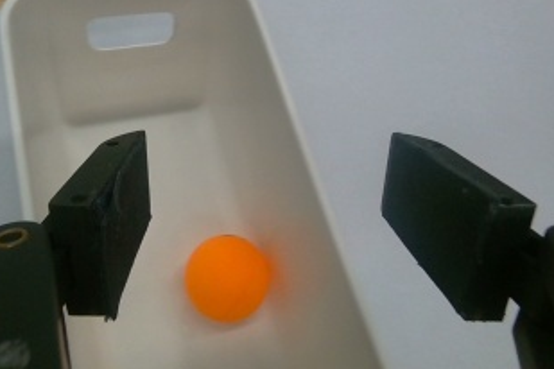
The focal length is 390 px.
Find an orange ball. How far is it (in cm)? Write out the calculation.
Position in the image: (228, 266)
Edges: (197, 248), (255, 307)
Apparent span = √((255 − 197)² + (307 − 248)²) = 83 px
Physical span ≈ 4.2 cm
Depth = focal length × physical span ÷ apparent span = 390 × 4.2 ÷ 83 = 19.7 cm
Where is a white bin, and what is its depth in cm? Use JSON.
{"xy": [192, 88], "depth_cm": 22.9}
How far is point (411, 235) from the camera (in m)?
0.095
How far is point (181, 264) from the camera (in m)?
0.213
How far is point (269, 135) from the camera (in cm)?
17.3
